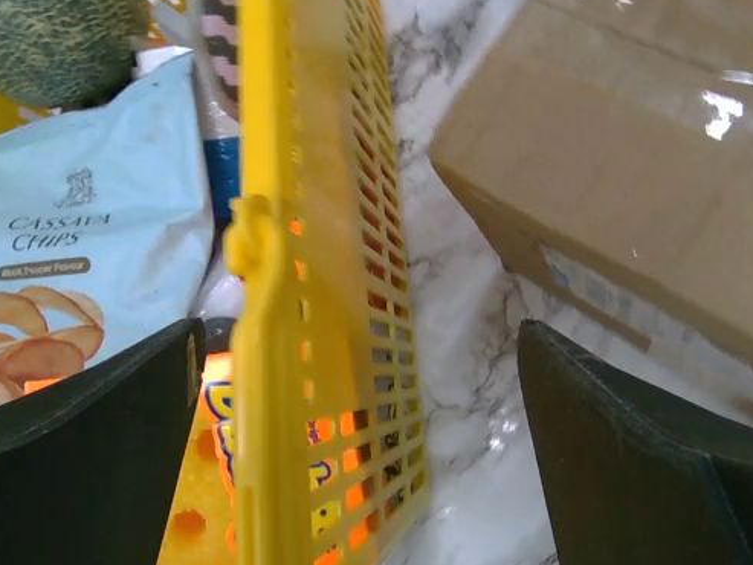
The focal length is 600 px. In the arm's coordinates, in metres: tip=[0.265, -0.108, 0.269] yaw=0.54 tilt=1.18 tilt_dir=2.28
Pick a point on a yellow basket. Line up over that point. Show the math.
Yellow basket: pixel (324, 341)
Going straight down, the gripper lands at: (452, 363)
Error right in the picture ≈ -0.048 m
Error up in the picture ≈ 0.010 m
Picture right, in the arm's axes = (cos(yaw), sin(yaw)) = (cos(0.54), sin(0.54)) = (0.858, 0.514)
Picture up, in the arm's axes = (-sin(yaw), cos(yaw)) = (-0.514, 0.858)
Move = error right × picture right + error up × picture up = -0.048 × (0.858, 0.514) + 0.010 × (-0.514, 0.858) = (-0.046, -0.016) m
Target = tip + move = (0.265, -0.108) + (-0.046, -0.016) = (0.219, -0.124) m
Distance to move = √((-0.046)² + (-0.016)²) = 0.049 m
Lined up before moving (within 0.02 m)? 0.049 ≥ 0.02, so no
